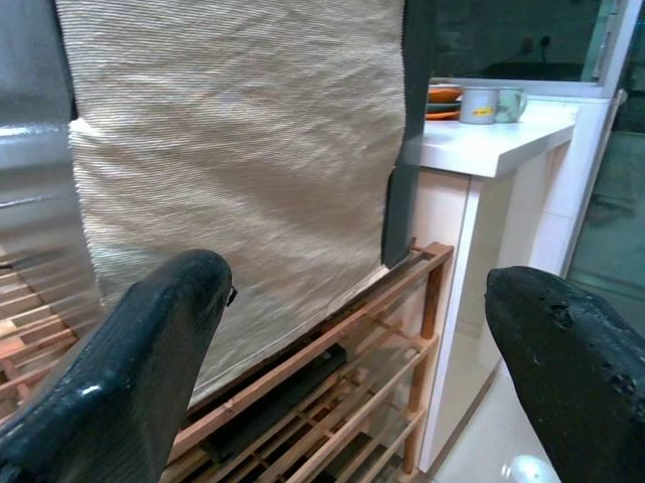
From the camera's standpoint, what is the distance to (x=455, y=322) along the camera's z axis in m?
0.73

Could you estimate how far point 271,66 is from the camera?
29.3cm

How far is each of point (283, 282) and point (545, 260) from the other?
0.87 meters

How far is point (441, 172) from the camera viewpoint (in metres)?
0.66

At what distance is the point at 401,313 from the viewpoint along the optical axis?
2.382 feet

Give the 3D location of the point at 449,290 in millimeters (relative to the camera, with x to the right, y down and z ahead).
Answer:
(222, 92, 712)

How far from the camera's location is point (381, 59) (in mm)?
387

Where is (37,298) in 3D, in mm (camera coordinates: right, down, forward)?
(-347, 73, 494)

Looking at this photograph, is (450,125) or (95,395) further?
(450,125)

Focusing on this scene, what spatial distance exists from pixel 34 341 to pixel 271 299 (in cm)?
27.4

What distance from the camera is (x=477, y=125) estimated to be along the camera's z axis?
0.89m

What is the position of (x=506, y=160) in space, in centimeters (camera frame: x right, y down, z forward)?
(28.1, -11.9, 62.3)

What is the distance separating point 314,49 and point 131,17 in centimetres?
14.0

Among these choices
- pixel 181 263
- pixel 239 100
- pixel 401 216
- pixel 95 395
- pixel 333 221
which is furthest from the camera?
pixel 401 216

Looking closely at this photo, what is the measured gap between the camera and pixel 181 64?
0.25 metres

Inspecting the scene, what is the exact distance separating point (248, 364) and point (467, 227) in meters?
0.44

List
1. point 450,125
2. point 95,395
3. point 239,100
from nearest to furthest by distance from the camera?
point 95,395 < point 239,100 < point 450,125

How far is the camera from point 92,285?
26.8 cm

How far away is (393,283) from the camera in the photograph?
586 mm

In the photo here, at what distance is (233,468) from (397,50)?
50.8 centimetres

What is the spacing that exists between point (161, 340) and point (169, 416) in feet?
0.06

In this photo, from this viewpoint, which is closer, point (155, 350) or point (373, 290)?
point (155, 350)

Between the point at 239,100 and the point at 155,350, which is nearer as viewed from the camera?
the point at 155,350
